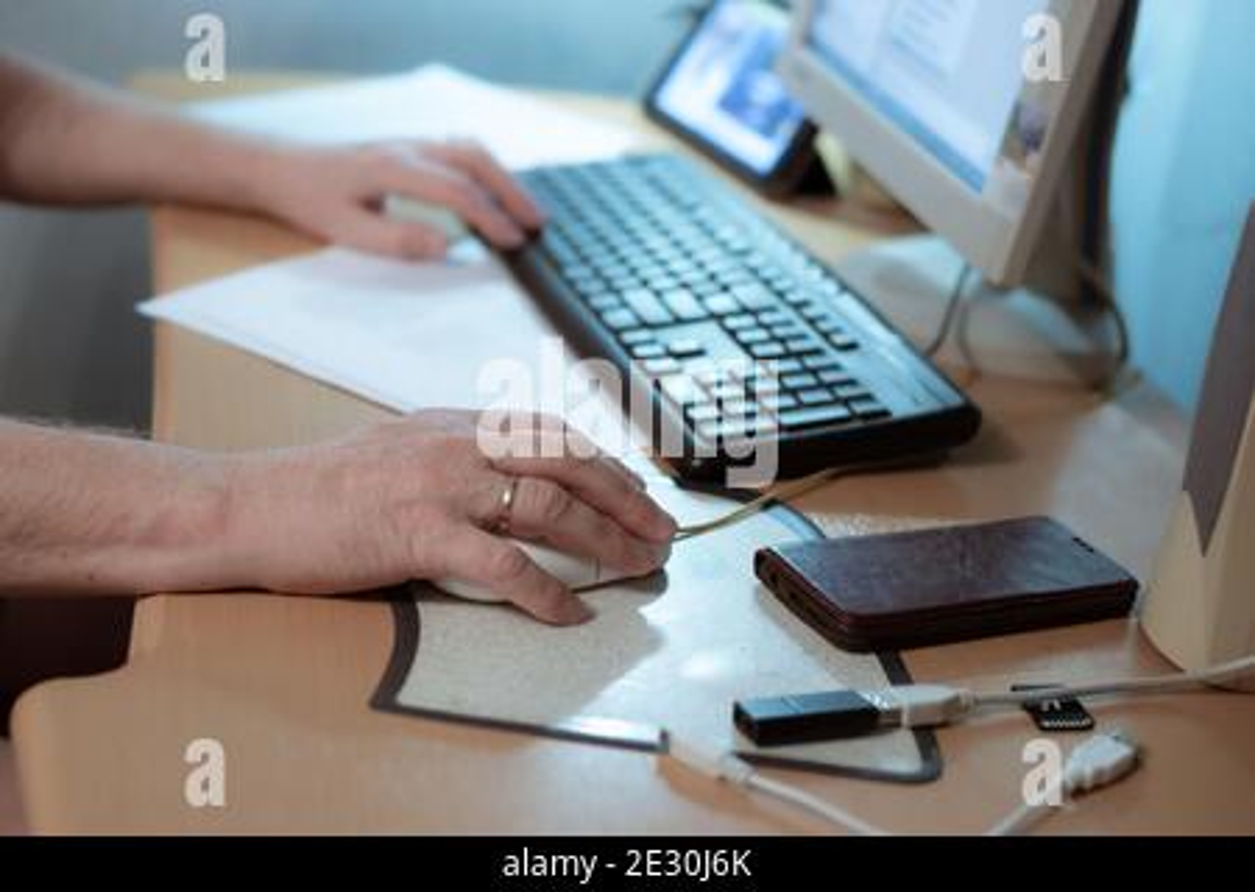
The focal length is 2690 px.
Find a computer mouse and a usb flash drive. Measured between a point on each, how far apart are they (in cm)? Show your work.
Computer mouse: pixel (545, 561), depth: about 109.8 cm
Usb flash drive: pixel (849, 714), depth: about 102.6 cm
Difference across the image: about 13.1 cm
Depth difference = 109.8 - 102.6 = 7.2 cm
Distance = sqrt(difference across the image^2 + depth difference^2) = sqrt(13.1^2 + 7.2^2) = 14.9 cm
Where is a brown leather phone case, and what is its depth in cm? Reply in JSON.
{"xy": [946, 583], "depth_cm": 110.8}
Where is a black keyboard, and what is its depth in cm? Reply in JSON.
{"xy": [726, 324], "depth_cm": 129.6}
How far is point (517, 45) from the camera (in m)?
1.92
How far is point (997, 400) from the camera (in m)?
1.34
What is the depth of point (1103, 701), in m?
1.07
